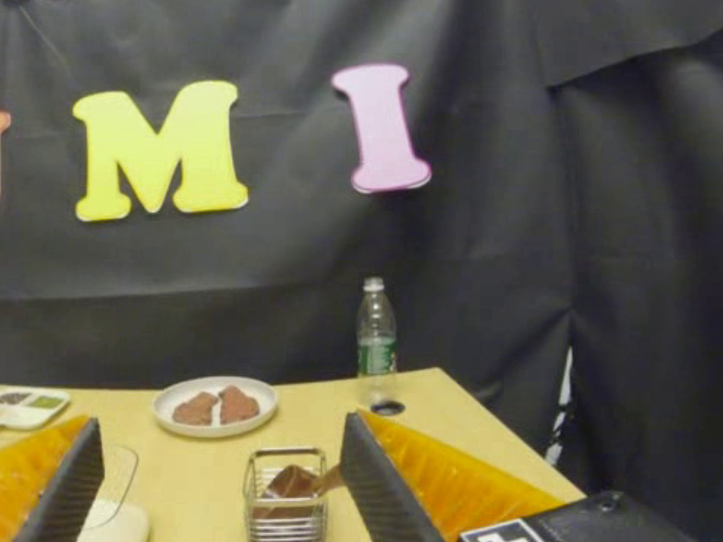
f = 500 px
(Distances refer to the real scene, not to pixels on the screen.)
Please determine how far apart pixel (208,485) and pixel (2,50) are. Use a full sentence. A string stretched from pixel (208,485) to pixel (2,50) would measure 43.1 inches.
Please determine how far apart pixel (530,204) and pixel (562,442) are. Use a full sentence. A string stretched from pixel (530,204) to pixel (562,442) would measure 29.0 inches.
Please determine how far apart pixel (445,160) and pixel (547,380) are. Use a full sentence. A string stretched from pixel (445,160) to pixel (547,380) would measure 25.5 inches.
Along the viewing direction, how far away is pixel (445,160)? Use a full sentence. Pixel (445,160) sits 40.1 inches from the camera.
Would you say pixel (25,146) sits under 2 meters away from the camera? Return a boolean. True
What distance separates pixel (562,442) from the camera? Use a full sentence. From where the picture was taken, pixel (562,442) is about 47.6 inches away.
